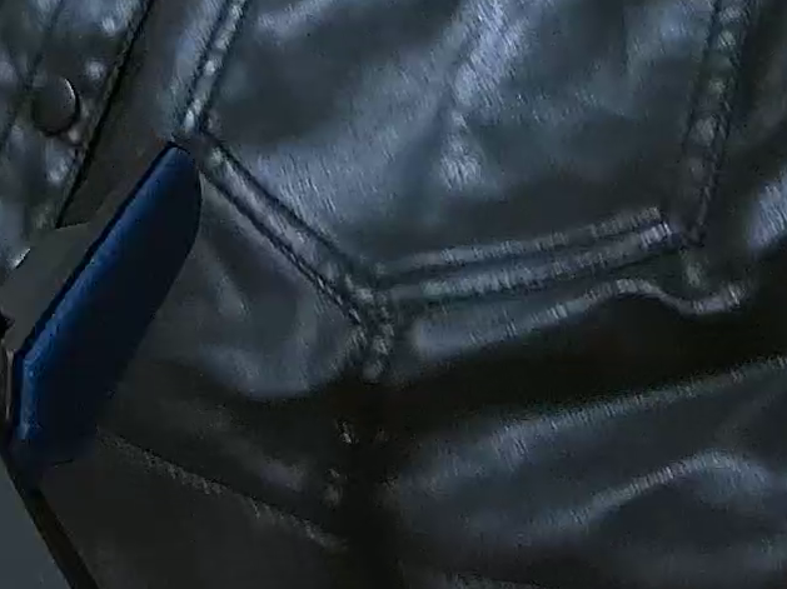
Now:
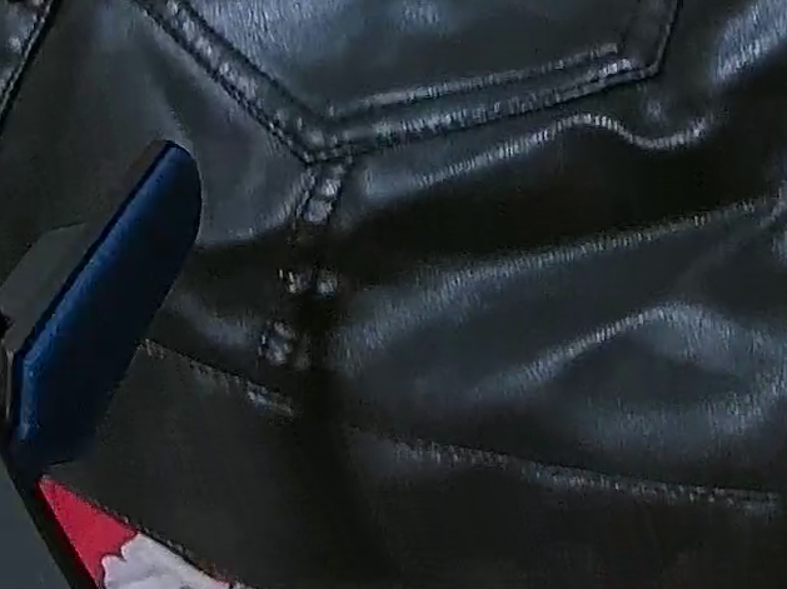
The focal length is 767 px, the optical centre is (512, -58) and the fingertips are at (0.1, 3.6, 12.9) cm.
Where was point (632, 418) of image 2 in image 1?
[671, 556]
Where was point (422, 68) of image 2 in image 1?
[468, 229]
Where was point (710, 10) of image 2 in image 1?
[748, 175]
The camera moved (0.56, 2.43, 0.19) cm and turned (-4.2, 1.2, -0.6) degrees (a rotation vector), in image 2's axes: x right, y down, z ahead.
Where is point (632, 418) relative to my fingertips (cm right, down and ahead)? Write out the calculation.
In image 1: (671, 556)
Lens distortion: too large to triangulate
Depth by eye ~ 11.2 cm
Right of the camera ~ 2.1 cm
Down from the camera ~ 8.2 cm
Offset = (right, down, depth) - fingertips = (2.1, 8.2, 11.2) - (0.1, 3.6, 12.9) = (2.0, 4.6, -1.7) cm
Would closing now pinch that exact spot? no
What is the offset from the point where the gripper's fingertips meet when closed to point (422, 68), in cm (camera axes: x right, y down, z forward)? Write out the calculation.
In image 1: (468, 229)
Lens distortion: too large to triangulate
Depth by eye ~ 16.2 cm
Right of the camera = (x - centre x) * depth / focal length = (422 - 512) * 16.2 / 767 = -1.9 cm
Down from the camera = (y - centre y) * depth / focal length = (68 - (-58)) * 16.2 / 767 = 2.7 cm
Offset = (right, down, depth) - fingertips = (-1.9, 2.7, 16.2) - (0.1, 3.6, 12.9) = (-2.0, -0.9, 3.3) cm
Would closing now pinch that exact spot? no
